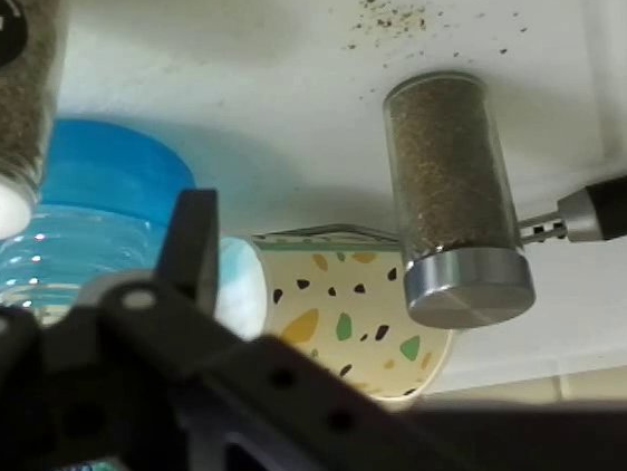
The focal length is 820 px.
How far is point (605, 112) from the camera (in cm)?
35.1
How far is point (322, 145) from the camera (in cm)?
36.1
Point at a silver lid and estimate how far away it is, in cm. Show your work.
Location: (465, 284)
Edges: (406, 296), (531, 278)
Span in the image = sqrt((531 - 406)^2 + (296 - 278)^2) = 126 px
Real span ≈ 4.2 cm
Depth = focal length * real span / span in the image = 820 * 4.2 / 126 = 27.3 cm
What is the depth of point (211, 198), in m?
0.150
